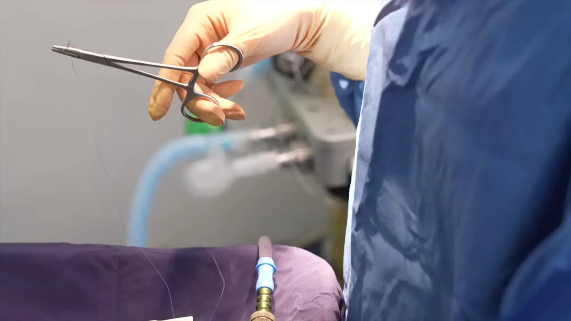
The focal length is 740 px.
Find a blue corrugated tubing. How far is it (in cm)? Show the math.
Location: (161, 167)
Edges: (126, 243), (229, 132)
Apparent size = √((229 - 126)² + (243 - 132)²) = 151 px
Real size ≈ 16.9 cm
Depth = focal length × real size / apparent size = 740 × 16.9 / 151 = 82.8 cm
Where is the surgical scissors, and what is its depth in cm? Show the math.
Location: (126, 61)
Edges: (51, 49), (238, 68)
Apparent size = √((238 - 51)² + (68 - 49)²) = 188 px
Real size ≈ 14.7 cm
Depth = focal length × real size / apparent size = 740 × 14.7 / 188 = 57.9 cm
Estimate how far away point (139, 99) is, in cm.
79.4
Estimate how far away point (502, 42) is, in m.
0.49
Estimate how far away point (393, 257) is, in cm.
57.2
